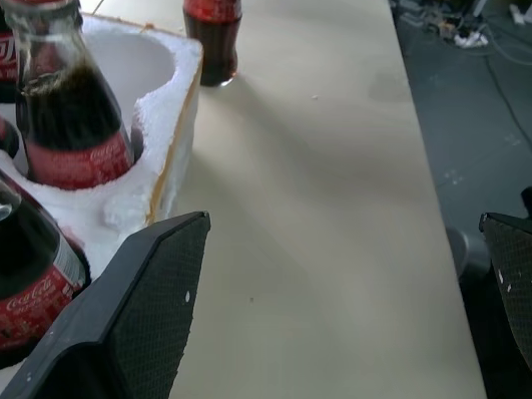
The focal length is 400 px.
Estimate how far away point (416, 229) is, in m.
0.352
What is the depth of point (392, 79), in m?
0.502
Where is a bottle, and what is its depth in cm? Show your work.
Location: (212, 12)
Edge pixels: (185, 19), (240, 19)
Size in the image = 240 − 185 = 55 px
Real size ≈ 5.0 cm
Depth = focal length × real size ÷ size in the image = 400 × 5.0 ÷ 55 = 36.4 cm
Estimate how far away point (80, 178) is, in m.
0.202
